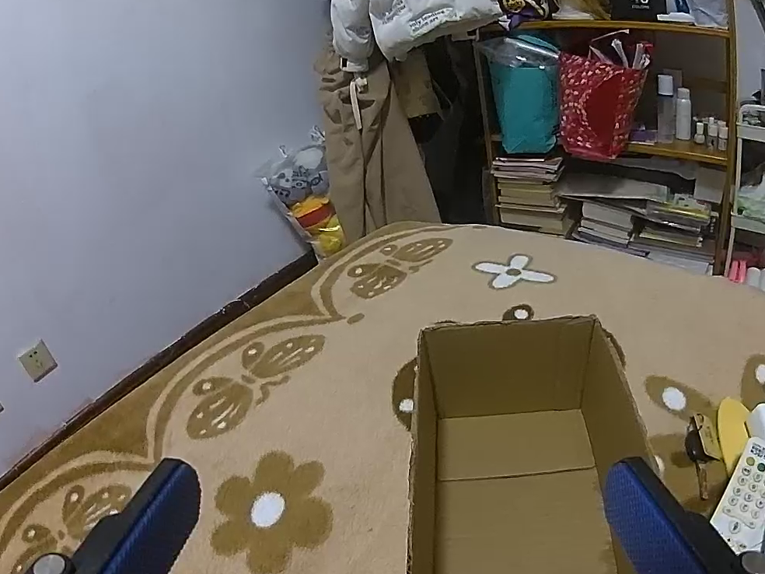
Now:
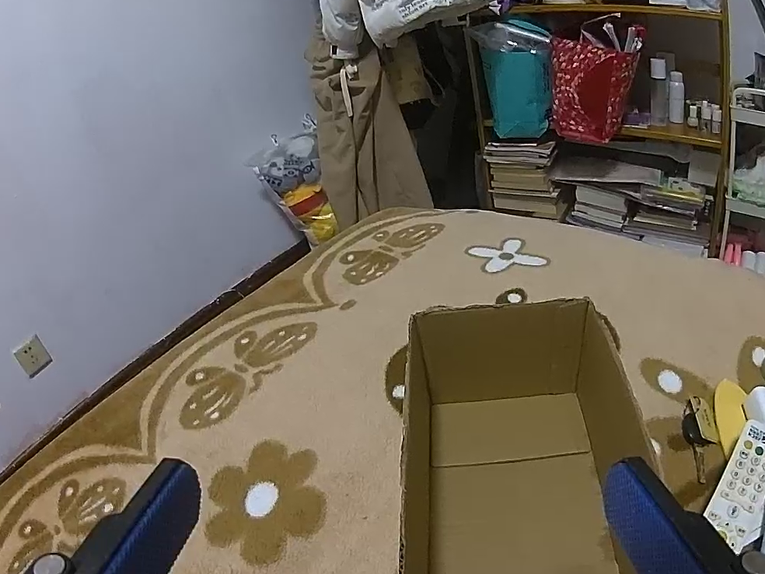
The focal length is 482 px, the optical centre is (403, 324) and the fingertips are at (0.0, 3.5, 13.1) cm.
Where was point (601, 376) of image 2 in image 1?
[606, 393]
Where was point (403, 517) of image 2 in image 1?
[410, 529]
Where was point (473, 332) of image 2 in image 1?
[480, 348]
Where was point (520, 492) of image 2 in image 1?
[524, 506]
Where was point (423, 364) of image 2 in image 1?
[430, 378]
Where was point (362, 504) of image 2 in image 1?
[367, 516]
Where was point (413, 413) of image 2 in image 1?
[421, 426]
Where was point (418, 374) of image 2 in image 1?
[426, 388]
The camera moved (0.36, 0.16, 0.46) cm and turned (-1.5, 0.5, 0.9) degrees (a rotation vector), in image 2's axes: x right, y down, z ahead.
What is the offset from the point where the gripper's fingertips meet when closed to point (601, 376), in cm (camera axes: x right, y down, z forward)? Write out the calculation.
In image 1: (606, 393)
Lens distortion: too large to triangulate
Depth ≈ 33.4 cm
Right of the camera ≈ 14.7 cm
Down from the camera ≈ 3.8 cm
Offset = (right, down, depth) - fingertips = (14.7, 3.8, 33.4) - (0.0, 3.5, 13.1) = (14.7, 0.3, 20.3) cm
Between the fingers? no
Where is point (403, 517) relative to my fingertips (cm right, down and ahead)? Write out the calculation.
In image 1: (410, 529)
Lens distortion: small
With the camera's turn undone = (410, 529) rotated by (1.5, -0.5, -0.9) degrees = (409, 514)
Shift in x = 409 - 403 = 6 px, too small to triangulate
Depth ≈ 24.1 cm
Right of the camera ≈ 0.0 cm
Down from the camera ≈ 10.2 cm
Offset = (right, down, depth) - fingertips = (0.0, 10.2, 24.1) - (0.0, 3.5, 13.1) = (0.0, 6.7, 11.0) cm
Between the fingers? no
